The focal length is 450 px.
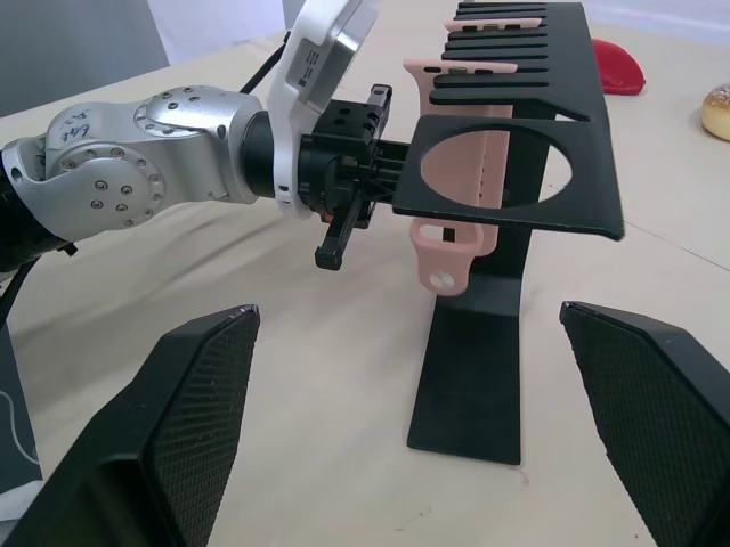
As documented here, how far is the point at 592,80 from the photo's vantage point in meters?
0.159

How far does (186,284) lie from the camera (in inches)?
12.49

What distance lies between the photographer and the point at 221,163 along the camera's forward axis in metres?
0.237

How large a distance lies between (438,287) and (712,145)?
352mm

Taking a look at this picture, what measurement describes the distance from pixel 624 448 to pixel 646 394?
1.3 centimetres

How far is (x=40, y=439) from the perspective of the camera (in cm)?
24.4

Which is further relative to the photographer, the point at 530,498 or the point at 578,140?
the point at 530,498

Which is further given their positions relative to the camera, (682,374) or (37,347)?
(37,347)

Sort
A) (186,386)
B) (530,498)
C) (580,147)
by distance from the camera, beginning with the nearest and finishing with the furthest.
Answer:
1. (186,386)
2. (580,147)
3. (530,498)

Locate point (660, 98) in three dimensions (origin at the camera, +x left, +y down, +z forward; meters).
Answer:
(-0.322, -0.188, 0.480)

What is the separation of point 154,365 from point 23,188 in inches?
8.25

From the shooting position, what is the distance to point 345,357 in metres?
0.266

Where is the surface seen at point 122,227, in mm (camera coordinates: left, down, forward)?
(134, -24, 247)

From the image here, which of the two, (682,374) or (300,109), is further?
(300,109)

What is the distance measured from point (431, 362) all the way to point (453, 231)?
8.0cm

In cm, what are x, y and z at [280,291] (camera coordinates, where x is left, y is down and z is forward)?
(5.8, 1.4, 30.6)

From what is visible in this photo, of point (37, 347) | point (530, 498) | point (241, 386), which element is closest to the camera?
point (241, 386)

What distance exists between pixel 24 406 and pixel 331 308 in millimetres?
188

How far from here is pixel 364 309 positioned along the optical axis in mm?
290

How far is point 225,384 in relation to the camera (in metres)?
0.080

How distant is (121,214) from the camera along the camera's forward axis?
23.9 centimetres

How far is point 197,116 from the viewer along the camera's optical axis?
8.96 inches
